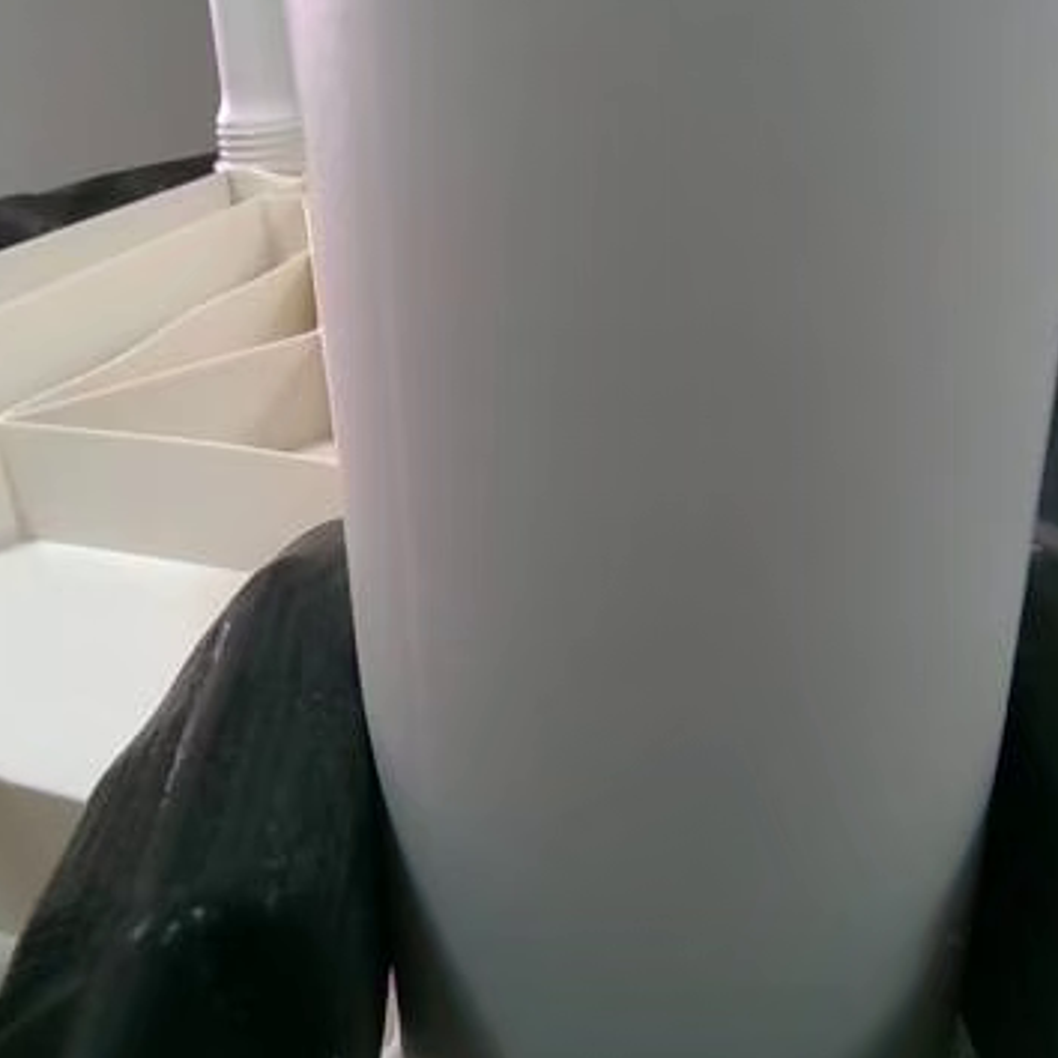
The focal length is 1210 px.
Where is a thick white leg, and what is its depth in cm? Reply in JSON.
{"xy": [697, 865], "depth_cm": 5.7}
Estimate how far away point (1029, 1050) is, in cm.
6.1
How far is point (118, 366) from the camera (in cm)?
33.9
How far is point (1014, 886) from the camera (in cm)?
6.1
